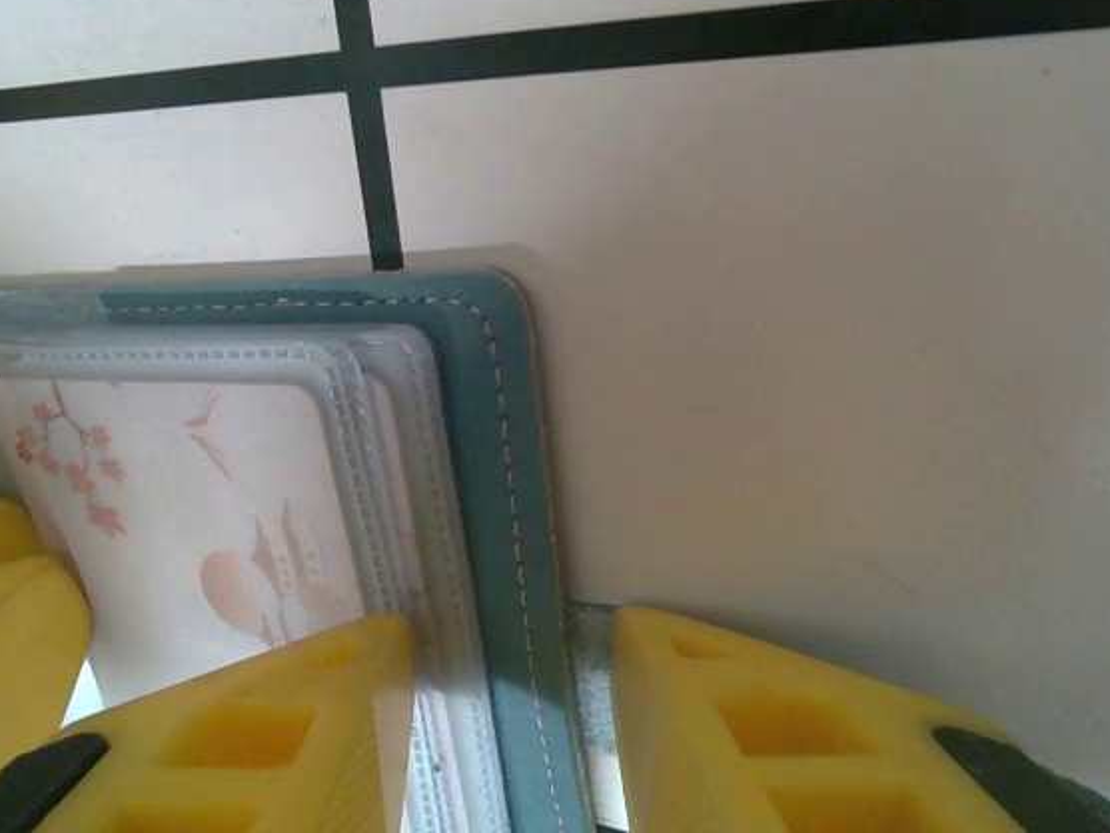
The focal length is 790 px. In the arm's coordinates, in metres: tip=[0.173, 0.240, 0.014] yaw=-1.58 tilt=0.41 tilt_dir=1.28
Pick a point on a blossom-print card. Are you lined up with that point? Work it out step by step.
Blossom-print card: pixel (186, 498)
Going straight down, the gripper lands at: (521, 637)
Offset right in the picture ≈ -0.042 m
Offset up in the picture ≈ 0.016 m
Picture right, in the arm's axes = (cos(yaw), sin(yaw)) = (cos(-1.58), sin(-1.58)) = (-0.009, -1.000)
Picture up, in the arm's axes = (-sin(yaw), cos(yaw)) = (1.000, -0.009)
Move = offset right × picture right + offset up × picture up = -0.042 × (-0.009, -1.000) + 0.016 × (1.000, -0.009) = (0.016, 0.042) m
New position = tip + move = (0.173, 0.240) + (0.016, 0.042) = (0.189, 0.282) m
Distance to move = √(0.016² + 0.042²) = 0.045 m
Lined up (within 0.02 m)? 0.045 ≥ 0.02, so no
